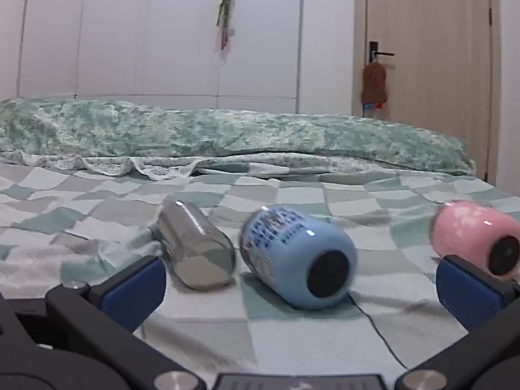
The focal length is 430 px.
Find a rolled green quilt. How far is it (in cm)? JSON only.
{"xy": [202, 133], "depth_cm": 112.7}
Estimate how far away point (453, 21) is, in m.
2.306
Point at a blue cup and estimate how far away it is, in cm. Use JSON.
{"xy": [299, 255], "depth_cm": 34.9}
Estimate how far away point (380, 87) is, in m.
2.261
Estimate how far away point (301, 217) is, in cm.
39.2
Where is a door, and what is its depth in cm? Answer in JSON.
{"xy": [430, 25], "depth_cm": 229.6}
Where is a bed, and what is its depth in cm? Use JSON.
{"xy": [20, 213], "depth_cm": 58.1}
